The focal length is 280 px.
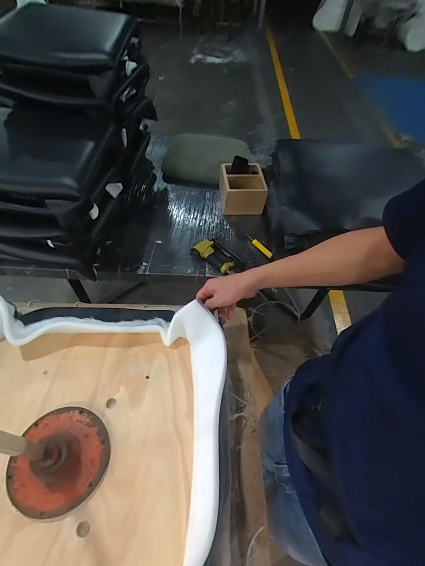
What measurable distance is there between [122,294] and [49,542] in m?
1.66

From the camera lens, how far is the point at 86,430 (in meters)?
0.46

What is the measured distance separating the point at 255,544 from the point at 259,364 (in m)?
1.00

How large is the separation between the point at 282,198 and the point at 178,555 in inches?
37.83

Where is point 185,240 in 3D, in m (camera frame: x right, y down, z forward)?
(-0.117, -0.187, 1.223)

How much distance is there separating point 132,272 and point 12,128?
2.031 feet

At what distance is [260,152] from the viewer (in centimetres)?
170.4

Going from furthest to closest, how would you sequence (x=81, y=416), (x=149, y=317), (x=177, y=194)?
(x=177, y=194)
(x=149, y=317)
(x=81, y=416)

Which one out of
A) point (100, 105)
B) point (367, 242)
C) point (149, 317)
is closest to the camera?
point (367, 242)

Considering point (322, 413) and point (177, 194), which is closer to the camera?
point (322, 413)

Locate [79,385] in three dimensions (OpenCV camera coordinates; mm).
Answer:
(-246, 189, 515)

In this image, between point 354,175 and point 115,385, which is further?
point 354,175

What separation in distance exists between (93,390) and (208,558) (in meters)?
0.31

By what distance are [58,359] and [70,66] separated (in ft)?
3.61

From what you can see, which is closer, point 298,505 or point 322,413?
point 322,413

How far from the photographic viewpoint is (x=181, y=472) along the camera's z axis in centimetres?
44.4

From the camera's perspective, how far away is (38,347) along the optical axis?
55.8cm

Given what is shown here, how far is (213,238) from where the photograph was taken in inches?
47.74

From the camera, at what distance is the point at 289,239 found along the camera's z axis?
0.95 meters

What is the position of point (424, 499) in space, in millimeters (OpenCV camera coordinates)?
(165, 168, 217)

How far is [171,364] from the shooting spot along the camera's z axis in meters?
0.55

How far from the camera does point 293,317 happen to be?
75.84 inches

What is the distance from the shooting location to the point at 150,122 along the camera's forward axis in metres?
1.43
